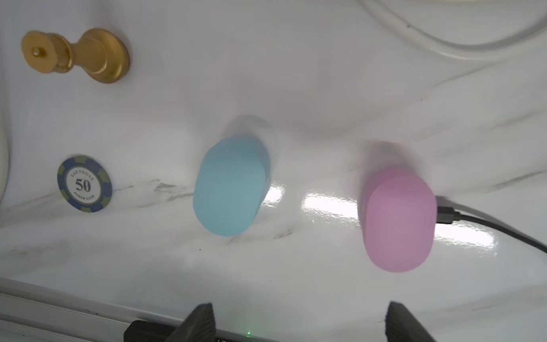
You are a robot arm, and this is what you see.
Q: Tell me the distance between the camera and the spot at pixel (412, 291). (Unit: cm) Answer in JSON.
A: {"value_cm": 18.6}
Q: i need the depth for the spot at pixel (153, 268)
(Unit: cm) Answer in JSON.
A: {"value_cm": 22.2}
Q: For this photo, is the spot at pixel (58, 78) or the spot at pixel (327, 34) closer to the camera? Answer in JSON.
A: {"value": "spot at pixel (327, 34)"}
Q: Along the viewing direction, how far away is the spot at pixel (162, 212) in cm? Answer in JSON.
A: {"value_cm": 20.5}
